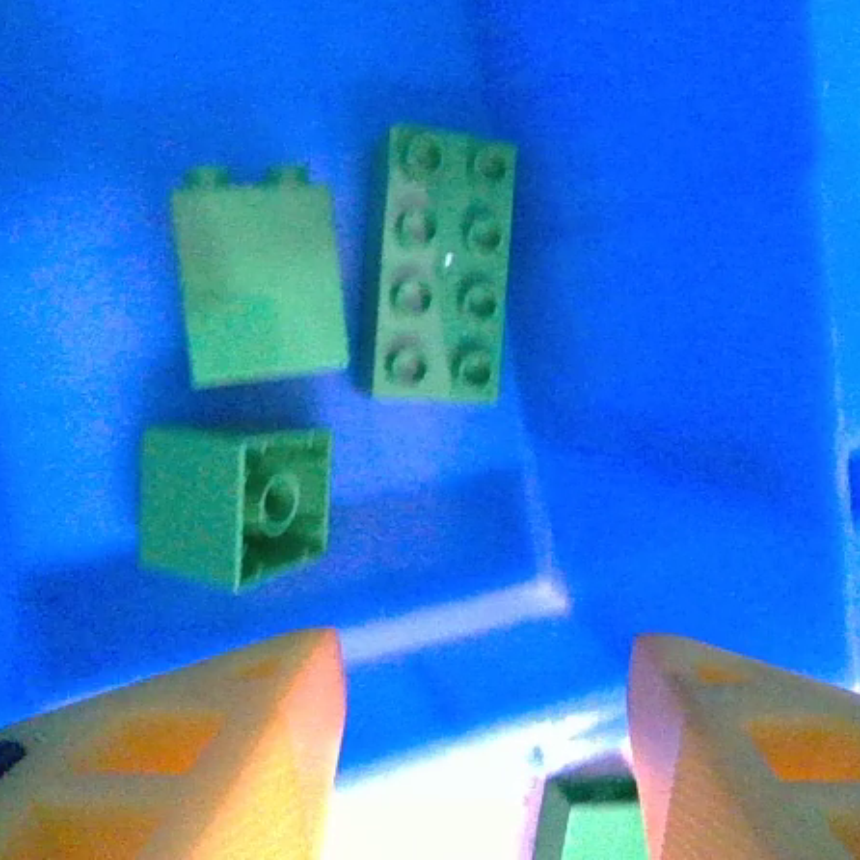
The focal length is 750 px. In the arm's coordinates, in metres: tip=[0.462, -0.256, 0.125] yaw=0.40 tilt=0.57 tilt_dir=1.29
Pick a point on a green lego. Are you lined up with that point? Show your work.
Green lego: at (232, 504)
Where the gripper would land: (330, 513)
Error right in the picture ≈ -0.025 m
Error up in the picture ≈ 0.010 m
Picture right, in the arm's axes = (cos(yaw), sin(yaw)) = (cos(0.40), sin(0.40)) = (0.921, 0.389)
Picture up, in the arm's axes = (-sin(yaw), cos(yaw)) = (-0.389, 0.921)
Move = error right * picture right + error up * picture up = -0.025 * (0.921, 0.389) + 0.010 * (-0.389, 0.921) = (-0.027, -0.001) m
Goal = tip + move = (0.462, -0.256) + (-0.027, -0.001) = (0.435, -0.257) m
Length of the move = sqrt((-0.027)^2 + (-0.001)^2) = 0.027 m
Lined up (within 0.02 m)? 0.027 >= 0.02, so no
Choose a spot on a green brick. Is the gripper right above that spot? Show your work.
Green brick: at (446, 222)
Where the gripper would land: (330, 513)
Error right in the picture ≈ 0.024 m
Error up in the picture ≈ 0.072 m
Picture right, in the arm's axes = (cos(yaw), sin(yaw)) = (cos(0.40), sin(0.40)) = (0.921, 0.389)
Picture up, in the arm's axes = (-sin(yaw), cos(yaw)) = (-0.389, 0.921)
Move = error right * picture right + error up * picture up = 0.024 * (0.921, 0.389) + 0.072 * (-0.389, 0.921) = (-0.006, 0.076) m
Goal = tip + move = (0.462, -0.256) + (-0.006, 0.076) = (0.456, -0.180) m
Length of the move = sqrt((-0.006)^2 + 0.076^2) = 0.076 m
Lined up (within 0.02 m)? 0.076 >= 0.02, so no
